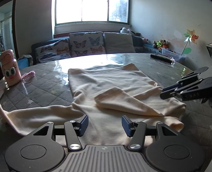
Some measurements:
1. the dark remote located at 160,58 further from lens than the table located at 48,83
Yes
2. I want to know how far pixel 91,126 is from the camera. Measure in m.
0.174 m
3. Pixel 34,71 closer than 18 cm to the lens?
No
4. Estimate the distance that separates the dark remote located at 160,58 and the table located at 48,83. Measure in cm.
69.7 cm
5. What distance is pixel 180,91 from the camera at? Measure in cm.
17.3 cm
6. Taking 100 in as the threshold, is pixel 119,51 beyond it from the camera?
No
